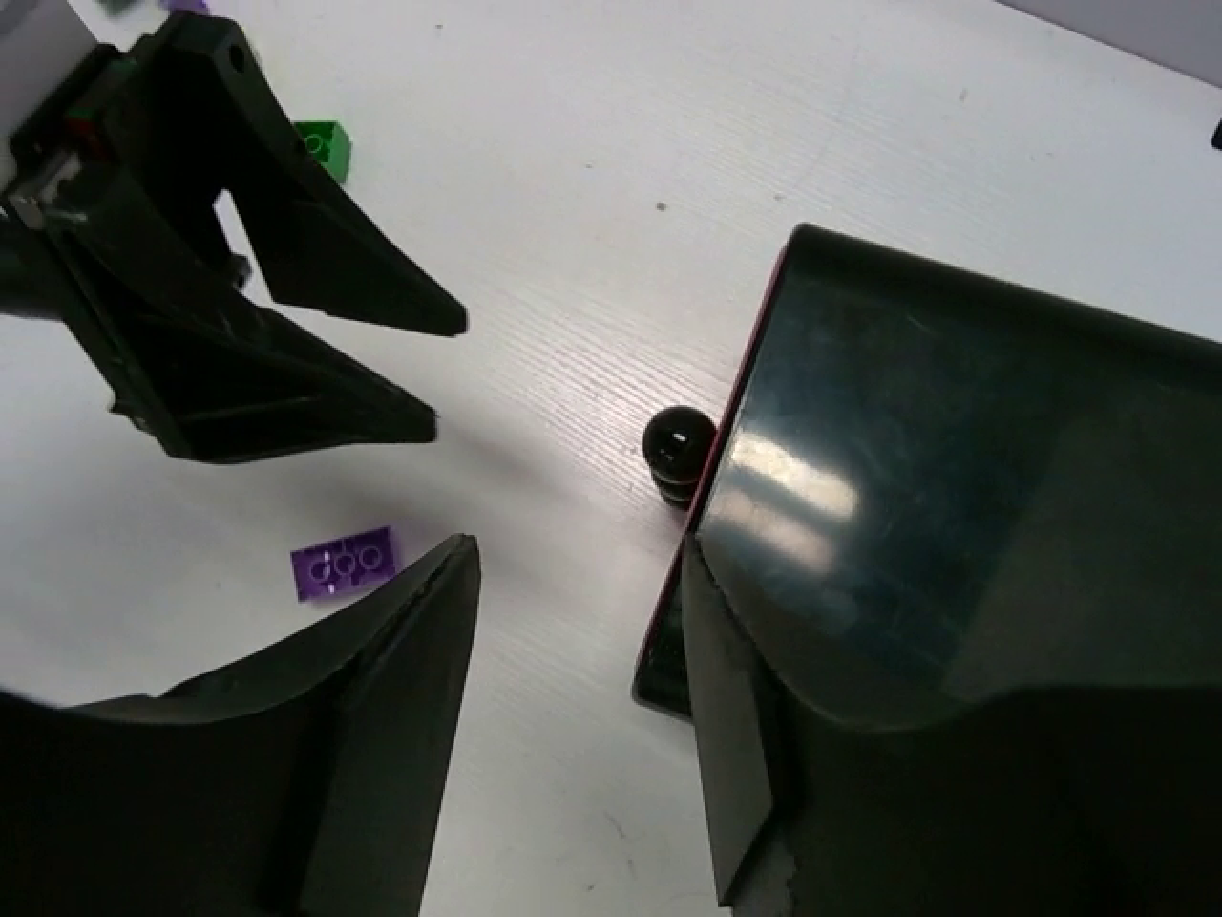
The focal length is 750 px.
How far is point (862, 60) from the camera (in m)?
0.475
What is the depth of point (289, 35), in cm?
52.5
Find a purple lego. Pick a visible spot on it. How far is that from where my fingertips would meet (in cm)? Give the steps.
Where the fingertips would meet: pixel (579, 553), depth ≈ 14.9 cm
Purple lego: pixel (358, 562), depth ≈ 44.4 cm
Ahead = object depth - fingertip depth = 44.4 - 14.9 = 29.5 cm
Right of the fingertips ≈ -14.4 cm
Down from the fingertips ≈ 3.9 cm
Straight-line distance = √(ahead² + right² + down²) = √(29.5² + (-14.4)² + 3.9²) = 33.1 cm
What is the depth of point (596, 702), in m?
0.432
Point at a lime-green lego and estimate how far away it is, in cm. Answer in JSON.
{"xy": [329, 144], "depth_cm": 48.4}
